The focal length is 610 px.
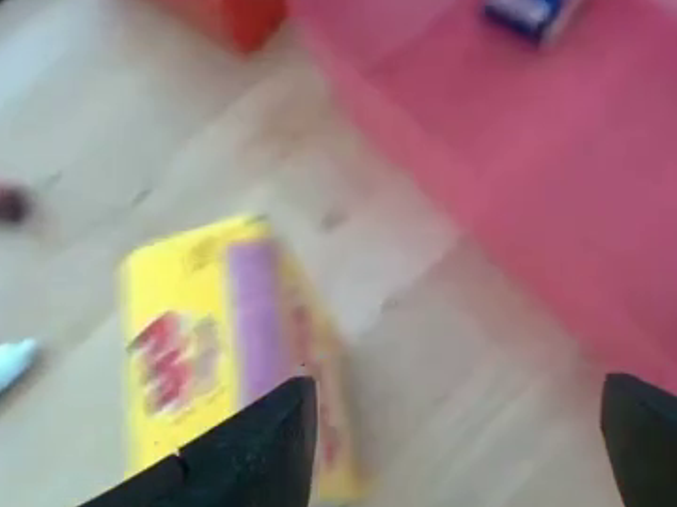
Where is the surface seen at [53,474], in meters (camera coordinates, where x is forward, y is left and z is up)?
(0.271, 0.123, -0.096)

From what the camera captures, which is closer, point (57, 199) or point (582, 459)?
point (582, 459)

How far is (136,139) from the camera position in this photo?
1.092 feet

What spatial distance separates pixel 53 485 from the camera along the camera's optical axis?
0.884 ft

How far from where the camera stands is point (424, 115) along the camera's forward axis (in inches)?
12.27

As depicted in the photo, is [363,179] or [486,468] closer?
[486,468]

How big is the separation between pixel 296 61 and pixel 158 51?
0.08m

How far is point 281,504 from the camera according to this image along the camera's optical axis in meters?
0.08

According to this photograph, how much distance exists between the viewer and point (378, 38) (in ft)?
1.02

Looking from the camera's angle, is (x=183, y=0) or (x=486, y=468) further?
(x=183, y=0)

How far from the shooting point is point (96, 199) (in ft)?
1.06

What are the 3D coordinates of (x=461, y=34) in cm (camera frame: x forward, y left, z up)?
(32.8, -6.7, 11.7)

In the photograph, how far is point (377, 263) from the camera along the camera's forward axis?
28.7 centimetres

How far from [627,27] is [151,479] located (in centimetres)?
33.5

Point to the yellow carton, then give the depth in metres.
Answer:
[236, 368], 0.146 metres

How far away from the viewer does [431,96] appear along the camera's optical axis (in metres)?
0.32

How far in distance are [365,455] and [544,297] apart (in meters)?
0.11

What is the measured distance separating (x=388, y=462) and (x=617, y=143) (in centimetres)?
18.9
